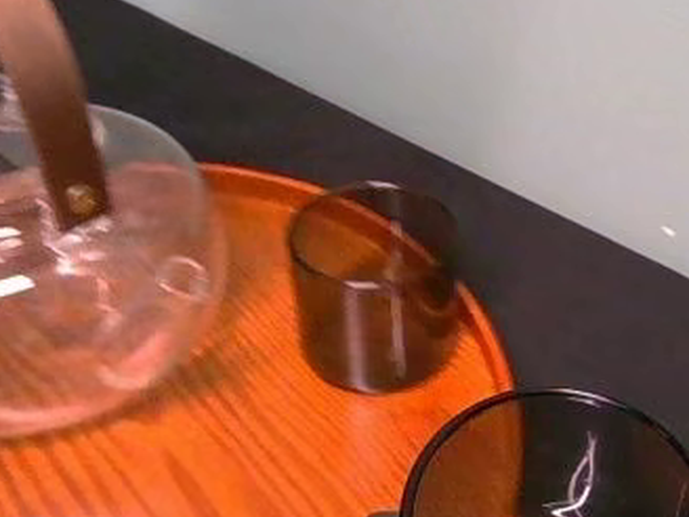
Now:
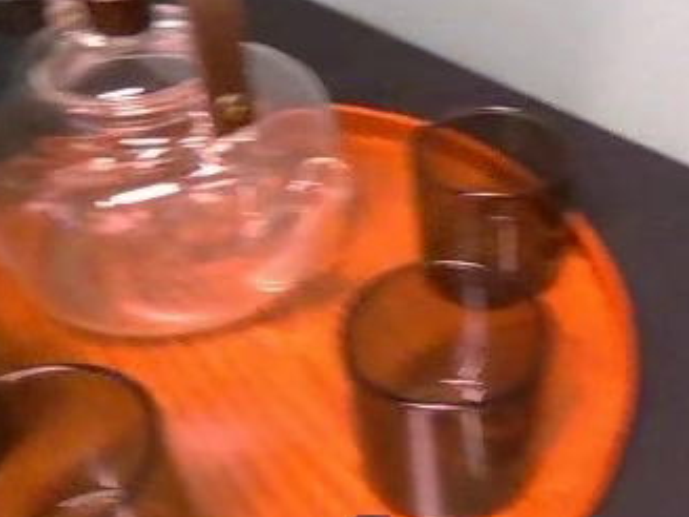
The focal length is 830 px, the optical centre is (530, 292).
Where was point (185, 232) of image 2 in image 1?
[35, 329]
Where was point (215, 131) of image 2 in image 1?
[61, 225]
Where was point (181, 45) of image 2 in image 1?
[31, 125]
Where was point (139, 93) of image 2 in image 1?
out of view
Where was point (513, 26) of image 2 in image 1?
[412, 80]
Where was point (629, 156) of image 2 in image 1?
[528, 219]
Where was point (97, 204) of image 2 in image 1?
out of view
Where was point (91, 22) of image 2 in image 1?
out of view
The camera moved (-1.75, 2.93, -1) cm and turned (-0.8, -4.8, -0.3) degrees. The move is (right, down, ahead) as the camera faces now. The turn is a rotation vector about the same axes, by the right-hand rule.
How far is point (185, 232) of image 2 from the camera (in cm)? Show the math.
In image 1: (35, 329)
Lens distortion: small
With the camera's turn undone = (35, 329) rotated by (0.8, 4.8, 0.3) degrees = (125, 314)
Parallax in y = 314 - 232 = 82 px
Pixels from centre = 314 - 292 = 22 px
Depth = (focal length * move down - pixels from centre * move ahead) / parallax = (830 * 2.93 - 22 * (-1)) / 82 = (2431.9 - (-22)) / 82 = 2453.9 / 82 = 29.9 cm
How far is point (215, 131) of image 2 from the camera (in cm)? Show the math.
In image 1: (61, 225)
Lens distortion: small
With the camera's turn undone = (61, 225) rotated by (0.8, 4.8, 0.3) degrees = (149, 214)
Parallax in y = 214 - 131 = 83 px
Pixels from centre = 214 - 292 = -78 px
Depth = (focal length * move down - pixels from centre * move ahead) / parallax = (830 * 2.93 - (-78) * (-1)) / 83 = (2431.9 - 78) / 83 = 2353.9 / 83 = 28.4 cm
